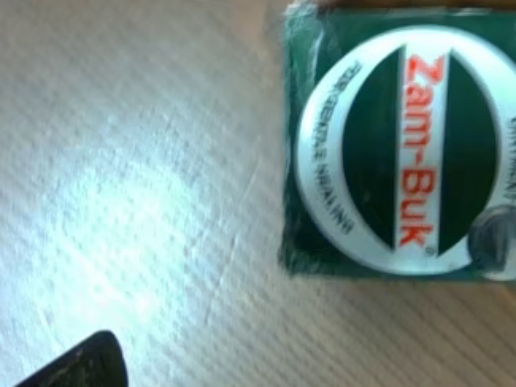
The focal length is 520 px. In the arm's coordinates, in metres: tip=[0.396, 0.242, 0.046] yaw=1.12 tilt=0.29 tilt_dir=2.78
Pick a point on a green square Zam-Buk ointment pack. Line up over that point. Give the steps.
Green square Zam-Buk ointment pack: pixel (424, 140)
Where the gripper would land: (336, 287)
Offset right in the image: about 0.021 m
Offset up in the image: about 0.039 m
Image right, in the arm's axes = (cos(yaw), sin(yaw)) = (cos(1.12), sin(1.12)) = (0.436, 0.900)
Image up, in the arm's axes = (-sin(yaw), cos(yaw)) = (-0.900, 0.436)
Move = offset right * image right + offset up * image up = 0.021 * (0.436, 0.900) + 0.039 * (-0.900, 0.436) = (-0.026, 0.036) m
New position = tip + move = (0.396, 0.242) + (-0.026, 0.036) = (0.370, 0.278) m
Distance to move = sqrt((-0.026)^2 + 0.036^2) = 0.044 m
Lined up already (within 0.02 m)? 0.044 >= 0.02, so no
